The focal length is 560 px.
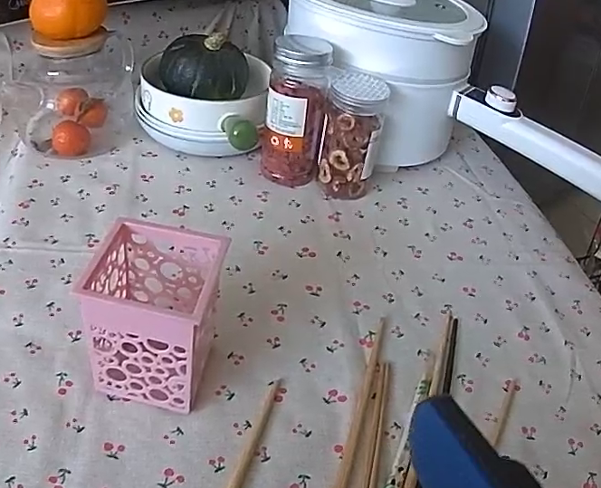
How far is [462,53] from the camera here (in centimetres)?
55.5

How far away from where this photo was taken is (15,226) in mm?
462

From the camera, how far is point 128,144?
596 mm

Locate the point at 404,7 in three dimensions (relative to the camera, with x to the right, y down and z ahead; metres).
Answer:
(0.124, -0.255, 0.569)

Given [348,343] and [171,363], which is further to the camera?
[348,343]

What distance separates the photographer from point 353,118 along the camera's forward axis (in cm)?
52.8

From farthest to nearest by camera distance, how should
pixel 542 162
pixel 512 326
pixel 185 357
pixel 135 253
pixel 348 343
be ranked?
pixel 542 162, pixel 512 326, pixel 348 343, pixel 135 253, pixel 185 357

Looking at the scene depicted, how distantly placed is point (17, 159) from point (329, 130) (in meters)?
0.338

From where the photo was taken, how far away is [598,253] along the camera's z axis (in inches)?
26.30

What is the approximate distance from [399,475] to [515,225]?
354 millimetres

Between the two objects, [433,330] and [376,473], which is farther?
[433,330]

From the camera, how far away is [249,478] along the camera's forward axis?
1.075 ft

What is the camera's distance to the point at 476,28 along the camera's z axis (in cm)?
54.8

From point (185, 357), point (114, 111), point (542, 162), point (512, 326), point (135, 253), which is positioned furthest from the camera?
point (114, 111)

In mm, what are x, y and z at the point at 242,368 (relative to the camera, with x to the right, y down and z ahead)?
(-41, 90, 397)

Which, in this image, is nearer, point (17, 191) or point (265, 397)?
point (265, 397)

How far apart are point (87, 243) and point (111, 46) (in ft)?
0.773

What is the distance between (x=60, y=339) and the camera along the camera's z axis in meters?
0.382

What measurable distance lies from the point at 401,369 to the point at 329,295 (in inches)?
3.62

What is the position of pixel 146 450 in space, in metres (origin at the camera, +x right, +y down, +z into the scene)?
(-0.094, 0.133, 0.330)

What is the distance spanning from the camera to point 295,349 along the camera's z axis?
42.0 centimetres

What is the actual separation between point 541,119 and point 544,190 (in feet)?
1.024

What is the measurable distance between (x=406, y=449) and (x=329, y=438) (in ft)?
0.177
